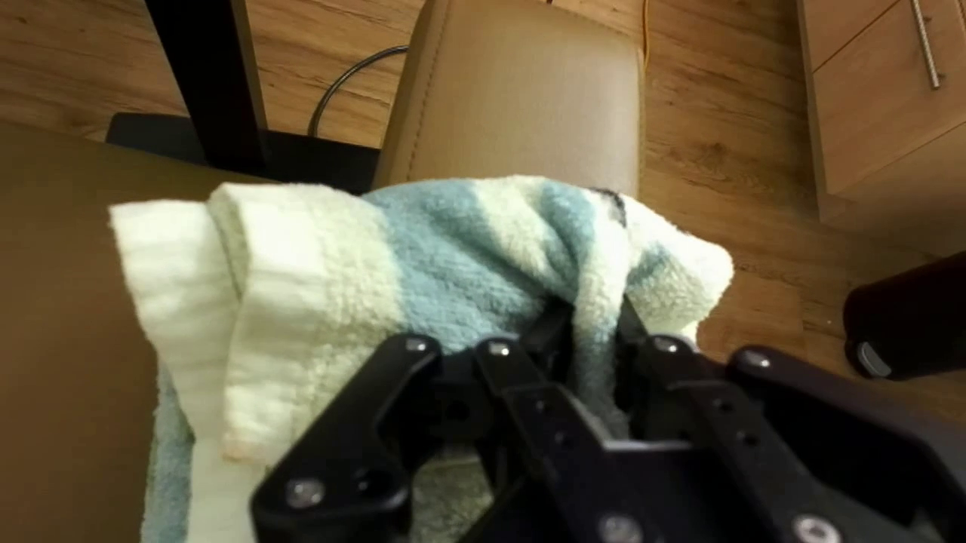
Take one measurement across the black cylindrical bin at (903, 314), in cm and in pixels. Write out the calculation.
Physical size: about 20.4 cm
Edges: (904, 273), (904, 378)
Apparent size = 378 - 273 = 105 px
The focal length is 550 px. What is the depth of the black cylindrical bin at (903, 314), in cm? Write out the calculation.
Depth = focal length * physical size / apparent size = 550 * 20.4 / 105 = 106.9 cm
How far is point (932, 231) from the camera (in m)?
1.19
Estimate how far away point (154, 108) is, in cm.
88.4
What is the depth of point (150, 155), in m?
0.40
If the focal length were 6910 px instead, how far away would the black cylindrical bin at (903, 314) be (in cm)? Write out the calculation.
Depth = focal length * physical size / apparent size = 6910 * 20.4 / 105 = 1342.5 cm
